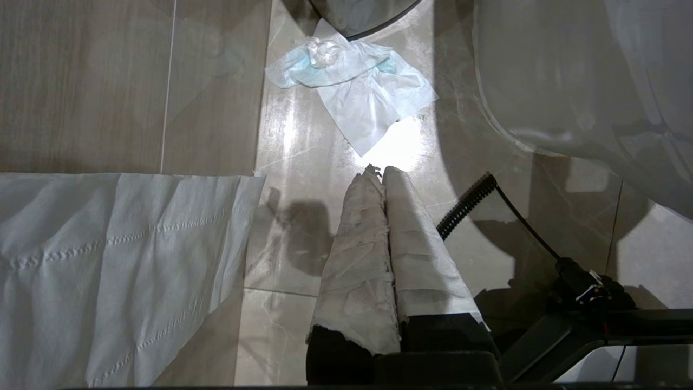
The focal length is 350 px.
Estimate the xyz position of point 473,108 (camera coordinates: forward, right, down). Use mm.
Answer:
(584, 210, -156)

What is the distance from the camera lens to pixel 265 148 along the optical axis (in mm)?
586

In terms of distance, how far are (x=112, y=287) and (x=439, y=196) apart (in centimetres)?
52.2

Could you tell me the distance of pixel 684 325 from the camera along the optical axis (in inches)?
14.50

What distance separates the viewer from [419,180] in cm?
58.7

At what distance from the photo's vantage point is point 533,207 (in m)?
0.58

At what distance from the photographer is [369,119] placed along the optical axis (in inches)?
22.75

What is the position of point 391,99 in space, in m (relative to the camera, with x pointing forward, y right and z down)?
(0.577, 0.071, -0.168)

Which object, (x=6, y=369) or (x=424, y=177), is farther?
(x=424, y=177)

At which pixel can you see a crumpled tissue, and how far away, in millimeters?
[356,86], 572 millimeters

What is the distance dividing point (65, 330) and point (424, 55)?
593 millimetres

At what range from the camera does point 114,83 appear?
0.815ft

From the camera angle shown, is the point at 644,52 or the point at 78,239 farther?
the point at 644,52

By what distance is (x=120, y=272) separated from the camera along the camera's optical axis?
0.13m

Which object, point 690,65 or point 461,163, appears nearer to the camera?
point 690,65

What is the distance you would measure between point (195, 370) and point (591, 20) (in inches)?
22.26

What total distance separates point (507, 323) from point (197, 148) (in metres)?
0.56

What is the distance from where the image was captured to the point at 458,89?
1.913 ft
